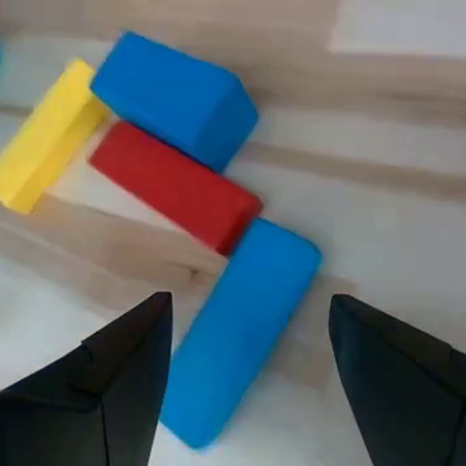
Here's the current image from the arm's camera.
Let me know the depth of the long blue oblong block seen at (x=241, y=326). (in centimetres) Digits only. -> 13.3
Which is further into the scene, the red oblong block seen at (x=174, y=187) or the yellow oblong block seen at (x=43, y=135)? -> yellow oblong block
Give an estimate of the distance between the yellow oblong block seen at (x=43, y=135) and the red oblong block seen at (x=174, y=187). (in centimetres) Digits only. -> 7.9
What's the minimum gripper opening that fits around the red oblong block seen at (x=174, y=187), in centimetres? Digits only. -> 2.4
